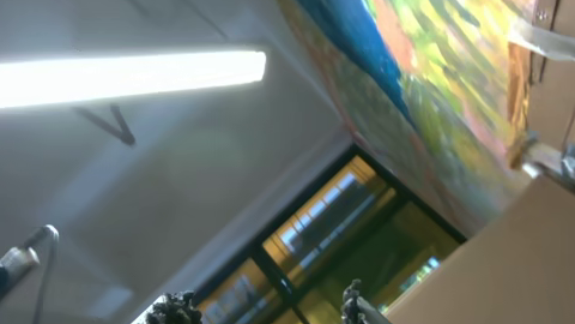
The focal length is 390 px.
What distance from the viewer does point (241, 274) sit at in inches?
130.37

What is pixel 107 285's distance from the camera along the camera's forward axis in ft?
9.009

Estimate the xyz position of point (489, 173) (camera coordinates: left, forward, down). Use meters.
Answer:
(-0.670, 1.319, 0.039)

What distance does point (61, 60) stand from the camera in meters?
1.273

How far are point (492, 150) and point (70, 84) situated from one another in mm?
1399

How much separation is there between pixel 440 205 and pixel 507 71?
4.649 ft

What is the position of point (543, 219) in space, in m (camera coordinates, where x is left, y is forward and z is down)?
(-0.579, 0.900, 0.130)

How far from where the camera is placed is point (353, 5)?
126.7 centimetres

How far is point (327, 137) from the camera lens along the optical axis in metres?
3.070

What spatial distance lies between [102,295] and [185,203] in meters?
0.959

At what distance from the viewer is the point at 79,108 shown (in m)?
1.895

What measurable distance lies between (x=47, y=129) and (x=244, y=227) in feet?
5.648

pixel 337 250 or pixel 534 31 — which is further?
pixel 337 250

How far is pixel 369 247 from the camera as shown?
9.573 feet

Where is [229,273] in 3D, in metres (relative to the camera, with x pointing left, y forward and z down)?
(0.514, 3.373, 0.975)

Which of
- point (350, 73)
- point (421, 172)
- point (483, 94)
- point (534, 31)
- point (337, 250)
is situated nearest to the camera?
point (534, 31)

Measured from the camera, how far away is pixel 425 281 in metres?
0.965

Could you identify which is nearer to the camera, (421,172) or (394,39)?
(394,39)

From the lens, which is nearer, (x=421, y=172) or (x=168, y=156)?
(x=421, y=172)

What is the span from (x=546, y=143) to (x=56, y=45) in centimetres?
185.7

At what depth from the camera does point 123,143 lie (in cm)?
216.3

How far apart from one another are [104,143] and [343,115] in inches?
59.38

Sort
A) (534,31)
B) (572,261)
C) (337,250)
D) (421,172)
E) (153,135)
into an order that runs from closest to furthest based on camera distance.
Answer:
(534,31) → (572,261) → (421,172) → (153,135) → (337,250)
